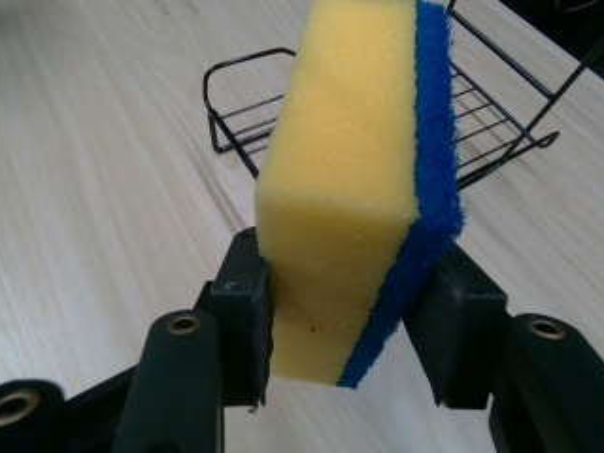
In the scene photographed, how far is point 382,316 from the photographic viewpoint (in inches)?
3.33

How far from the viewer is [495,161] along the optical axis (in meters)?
0.323

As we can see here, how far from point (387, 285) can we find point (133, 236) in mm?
218

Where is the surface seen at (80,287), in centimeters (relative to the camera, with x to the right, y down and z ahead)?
(-12.9, 3.6, 23.5)

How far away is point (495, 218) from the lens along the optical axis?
299 millimetres

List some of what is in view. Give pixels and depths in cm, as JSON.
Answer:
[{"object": "sponge", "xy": [342, 189], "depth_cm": 6.5}]

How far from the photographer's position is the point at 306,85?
0.076 meters

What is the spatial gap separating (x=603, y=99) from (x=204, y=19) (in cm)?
38.5

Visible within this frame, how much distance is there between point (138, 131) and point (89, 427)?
27.5 centimetres

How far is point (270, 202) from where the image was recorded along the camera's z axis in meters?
0.066

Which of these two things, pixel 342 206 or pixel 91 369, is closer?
pixel 342 206

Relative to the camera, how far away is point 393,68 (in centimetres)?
7.8

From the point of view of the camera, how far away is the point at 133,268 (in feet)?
0.805

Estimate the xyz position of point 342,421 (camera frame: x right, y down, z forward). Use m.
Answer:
(0.021, 0.102, 0.214)

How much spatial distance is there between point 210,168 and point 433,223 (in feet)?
0.809

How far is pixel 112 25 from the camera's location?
36.3 centimetres

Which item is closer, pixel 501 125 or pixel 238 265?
pixel 238 265

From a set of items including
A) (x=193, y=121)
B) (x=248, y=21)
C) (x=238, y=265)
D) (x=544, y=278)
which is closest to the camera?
(x=238, y=265)
